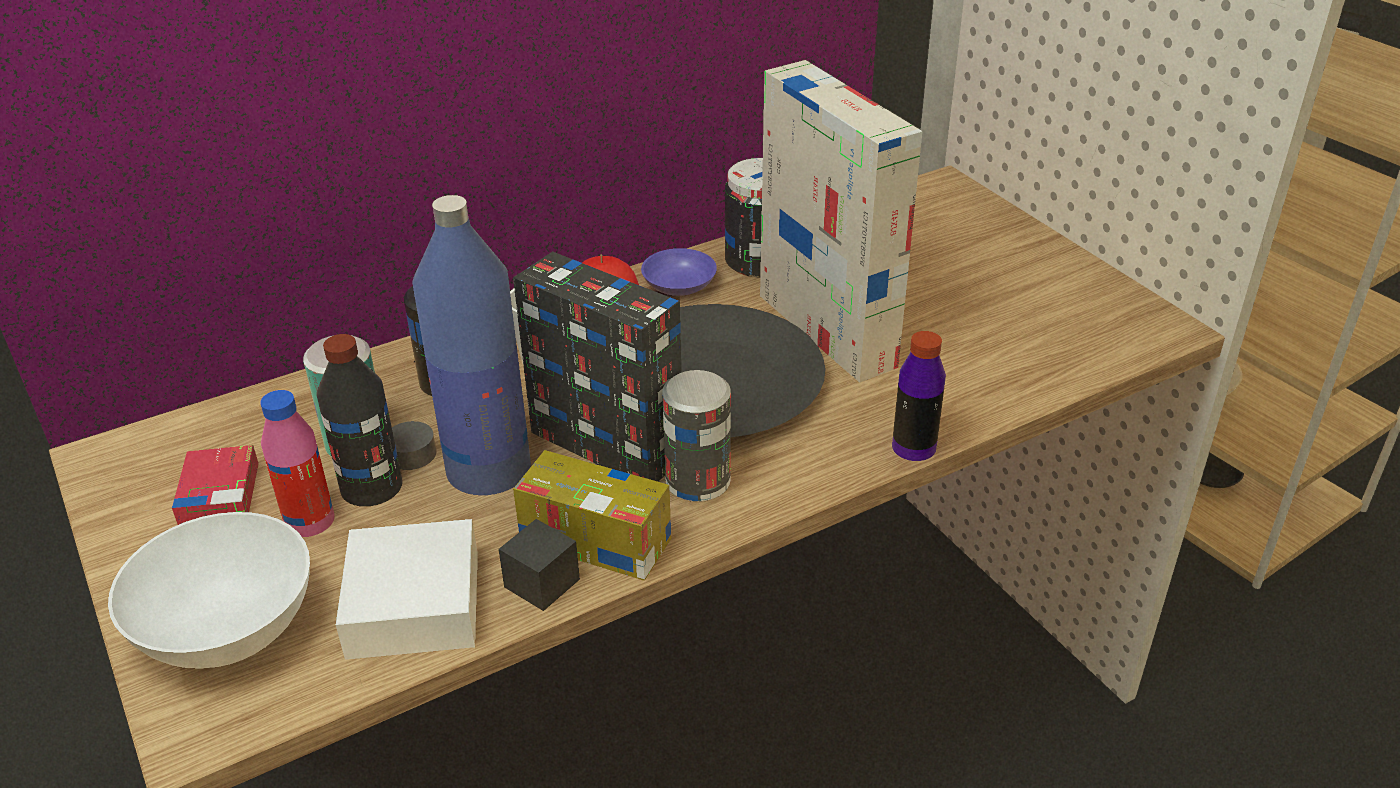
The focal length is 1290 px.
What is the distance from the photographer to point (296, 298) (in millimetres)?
1675

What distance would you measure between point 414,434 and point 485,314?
0.226 metres

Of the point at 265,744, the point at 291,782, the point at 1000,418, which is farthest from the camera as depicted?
the point at 291,782

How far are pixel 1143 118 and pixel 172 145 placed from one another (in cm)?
113.0

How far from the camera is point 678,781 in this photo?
1.805 metres

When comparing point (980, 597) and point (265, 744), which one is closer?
point (265, 744)

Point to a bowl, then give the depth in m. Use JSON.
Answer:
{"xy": [211, 589], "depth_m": 1.195}

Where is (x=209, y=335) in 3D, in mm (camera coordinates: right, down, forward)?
(-624, -74, 1639)

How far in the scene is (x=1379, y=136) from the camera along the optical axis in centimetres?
166.2

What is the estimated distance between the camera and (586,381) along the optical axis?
4.194 ft

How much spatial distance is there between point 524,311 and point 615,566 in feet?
0.888

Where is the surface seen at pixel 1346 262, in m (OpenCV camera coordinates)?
(0.890, -0.181, 1.774)

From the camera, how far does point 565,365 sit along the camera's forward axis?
4.217 ft

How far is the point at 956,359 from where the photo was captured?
4.857 feet

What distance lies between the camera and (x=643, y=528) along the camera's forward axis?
46.09 inches

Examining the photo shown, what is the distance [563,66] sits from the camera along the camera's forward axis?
1.696 metres

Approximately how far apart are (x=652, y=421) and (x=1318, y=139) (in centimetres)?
215.2

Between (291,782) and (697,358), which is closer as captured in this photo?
(697,358)
